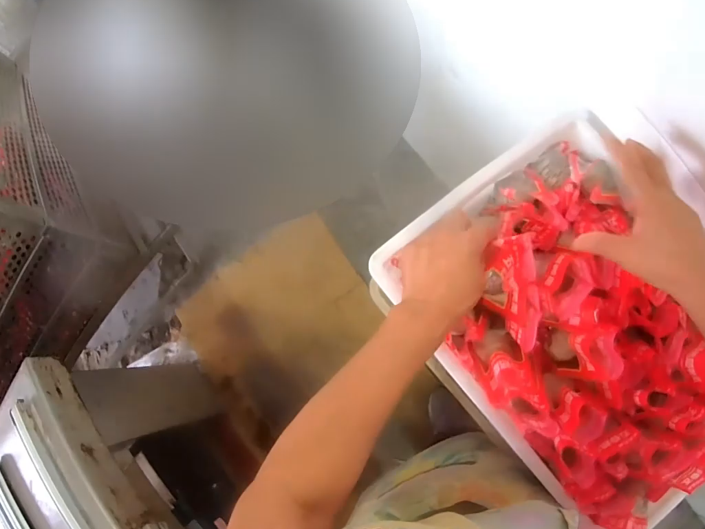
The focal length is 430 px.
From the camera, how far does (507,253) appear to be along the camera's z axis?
393 mm

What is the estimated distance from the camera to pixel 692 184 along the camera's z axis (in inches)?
13.72

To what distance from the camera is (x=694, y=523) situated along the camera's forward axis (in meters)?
0.911

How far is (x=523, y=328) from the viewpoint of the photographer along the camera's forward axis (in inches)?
15.95

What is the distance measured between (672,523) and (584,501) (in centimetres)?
111.7

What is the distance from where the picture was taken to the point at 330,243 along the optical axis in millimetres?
1209

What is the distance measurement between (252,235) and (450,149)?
645 millimetres

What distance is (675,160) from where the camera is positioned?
1.153 ft

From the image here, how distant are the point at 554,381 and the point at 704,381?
178mm

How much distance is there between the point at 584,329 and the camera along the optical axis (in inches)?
14.95

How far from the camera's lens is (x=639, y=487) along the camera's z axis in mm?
369

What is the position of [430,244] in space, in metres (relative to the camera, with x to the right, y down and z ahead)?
(0.070, -0.019, 0.377)

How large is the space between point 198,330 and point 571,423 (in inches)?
48.76

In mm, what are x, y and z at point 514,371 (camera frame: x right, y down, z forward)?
(160, 107, 392)

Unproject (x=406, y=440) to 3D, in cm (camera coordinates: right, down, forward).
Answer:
(14.7, 52.6, 118.9)

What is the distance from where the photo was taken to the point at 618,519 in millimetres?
345
